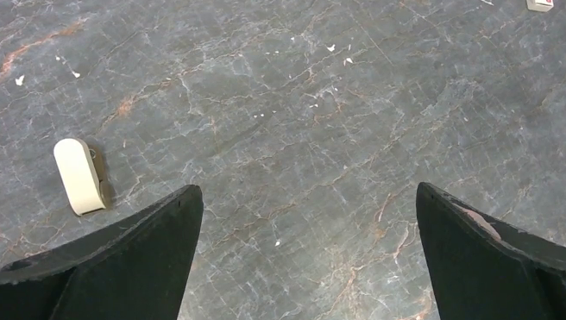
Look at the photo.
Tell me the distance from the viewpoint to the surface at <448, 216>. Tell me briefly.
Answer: The range from the camera to the surface at <448, 216> is 0.11 metres.
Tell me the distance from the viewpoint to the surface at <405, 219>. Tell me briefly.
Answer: The range from the camera to the surface at <405, 219> is 0.39 metres.
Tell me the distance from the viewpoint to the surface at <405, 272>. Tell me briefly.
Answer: The range from the camera to the surface at <405, 272> is 0.38 metres.
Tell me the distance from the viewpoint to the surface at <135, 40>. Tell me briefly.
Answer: The range from the camera to the surface at <135, 40> is 0.39 metres.
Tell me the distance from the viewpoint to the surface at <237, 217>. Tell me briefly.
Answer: The range from the camera to the surface at <237, 217> is 0.37 metres.
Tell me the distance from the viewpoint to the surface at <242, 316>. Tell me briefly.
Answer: The range from the camera to the surface at <242, 316> is 0.35 metres.
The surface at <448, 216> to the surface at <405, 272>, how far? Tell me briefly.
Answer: Taking depth into account, the surface at <448, 216> and the surface at <405, 272> are 0.29 metres apart.
